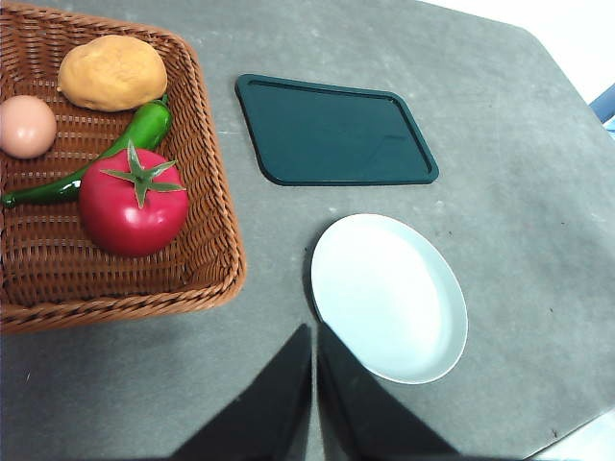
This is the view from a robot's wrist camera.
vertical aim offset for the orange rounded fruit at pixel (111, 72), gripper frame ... 6.7 cm up
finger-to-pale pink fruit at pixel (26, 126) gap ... 33.4 cm
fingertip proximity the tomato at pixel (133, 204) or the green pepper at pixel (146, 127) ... the tomato
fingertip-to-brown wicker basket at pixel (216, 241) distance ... 24.9 cm
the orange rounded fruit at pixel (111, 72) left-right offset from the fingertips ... 17.6 cm left
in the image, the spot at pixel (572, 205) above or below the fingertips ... above
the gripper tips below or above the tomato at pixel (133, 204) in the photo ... below
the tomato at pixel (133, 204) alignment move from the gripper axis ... 13.0 cm left, 2.0 cm down
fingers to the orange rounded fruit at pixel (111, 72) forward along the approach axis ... 29.7 cm
